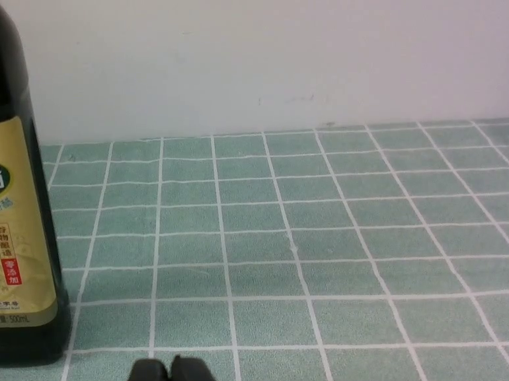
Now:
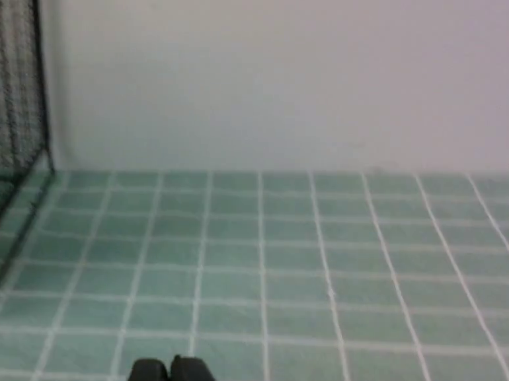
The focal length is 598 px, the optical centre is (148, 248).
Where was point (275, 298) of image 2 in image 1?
[237, 259]
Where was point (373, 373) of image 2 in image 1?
[343, 325]
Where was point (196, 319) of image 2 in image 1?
[156, 285]
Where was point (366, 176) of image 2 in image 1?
[319, 134]
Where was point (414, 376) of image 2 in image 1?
[384, 324]
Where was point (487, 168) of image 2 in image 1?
[443, 119]
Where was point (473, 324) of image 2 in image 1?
[441, 269]
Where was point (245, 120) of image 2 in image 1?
[197, 82]
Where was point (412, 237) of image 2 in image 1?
[374, 189]
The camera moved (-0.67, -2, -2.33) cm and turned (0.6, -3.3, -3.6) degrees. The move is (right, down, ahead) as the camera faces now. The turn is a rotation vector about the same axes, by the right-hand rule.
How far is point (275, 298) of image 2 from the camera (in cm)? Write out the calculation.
In image 1: (237, 259)
Lens distortion: small
With the camera's turn undone = (237, 259) rotated by (-0.6, 3.3, 3.6) degrees = (271, 272)
Parallax in y = 272 − 298 = -26 px
Pixels from centre = 272 − 248 = 24 px
Depth = (focal length × move down − pixels from centre × move ahead) ÷ parallax = (598 × (-2) − 24 × (-2.33)) ÷ (-26) = (-1196 − (-55.92)) ÷ (-26) = -1140.08 ÷ (-26) = 43.8 cm
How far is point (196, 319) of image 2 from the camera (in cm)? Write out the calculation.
In image 1: (156, 285)
Lens distortion: small
With the camera's turn undone = (156, 285) rotated by (-0.6, 3.3, 3.6) degrees = (188, 293)
Parallax in y = 293 − 319 = -26 px
Pixels from centre = 293 − 248 = 45 px
Depth = (focal length × move down − pixels from centre × move ahead) ÷ parallax = (598 × (-2) − 45 × (-2.33)) ÷ (-26) = (-1196 − (-104.85)) ÷ (-26) = -1091.15 ÷ (-26) = 42.0 cm
